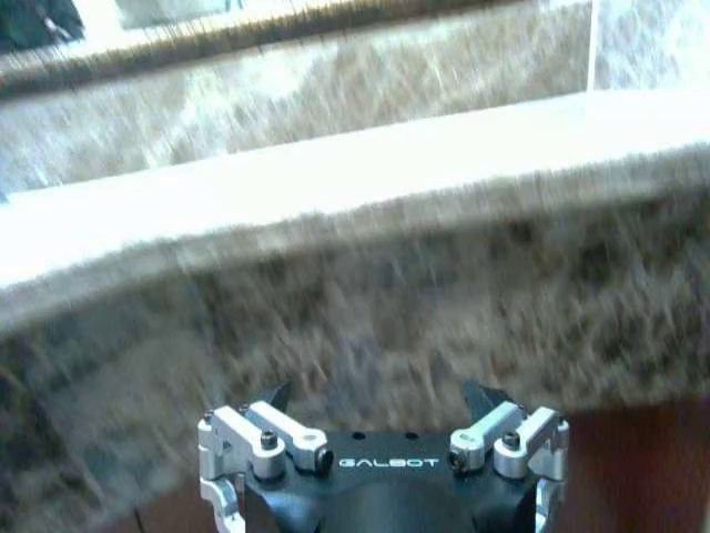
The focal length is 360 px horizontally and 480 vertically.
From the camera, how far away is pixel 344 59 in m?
0.576

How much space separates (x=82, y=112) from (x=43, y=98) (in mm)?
59

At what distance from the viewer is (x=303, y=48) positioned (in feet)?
1.875

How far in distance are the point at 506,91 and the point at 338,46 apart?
278 mm

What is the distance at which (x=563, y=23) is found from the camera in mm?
561

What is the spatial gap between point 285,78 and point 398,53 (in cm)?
18.5

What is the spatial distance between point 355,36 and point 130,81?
37.1 cm

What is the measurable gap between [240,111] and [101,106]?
0.230 meters

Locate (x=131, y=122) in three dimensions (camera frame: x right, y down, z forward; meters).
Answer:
(-0.381, -0.190, 0.601)

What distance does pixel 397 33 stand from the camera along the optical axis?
1.856 feet

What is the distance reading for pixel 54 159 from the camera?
0.615m

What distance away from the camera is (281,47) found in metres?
0.570

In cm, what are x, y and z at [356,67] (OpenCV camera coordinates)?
(-0.2, -25.0, 57.9)

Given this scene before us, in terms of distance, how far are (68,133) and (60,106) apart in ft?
0.109

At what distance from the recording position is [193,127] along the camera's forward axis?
1.982 ft

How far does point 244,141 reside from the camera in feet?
2.002

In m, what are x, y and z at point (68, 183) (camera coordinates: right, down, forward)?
(-0.509, -0.118, 0.627)

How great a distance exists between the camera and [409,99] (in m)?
0.590
